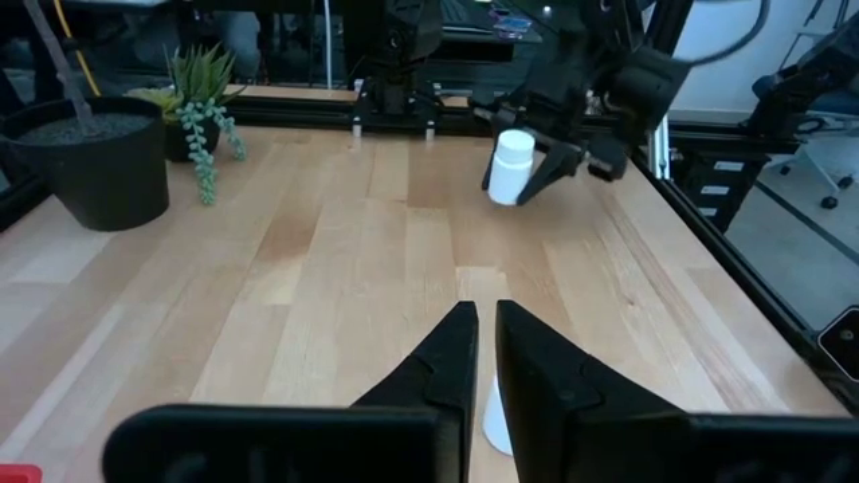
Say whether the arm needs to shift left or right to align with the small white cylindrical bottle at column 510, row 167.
right
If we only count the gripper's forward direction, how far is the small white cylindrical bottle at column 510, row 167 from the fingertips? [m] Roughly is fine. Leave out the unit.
0.33
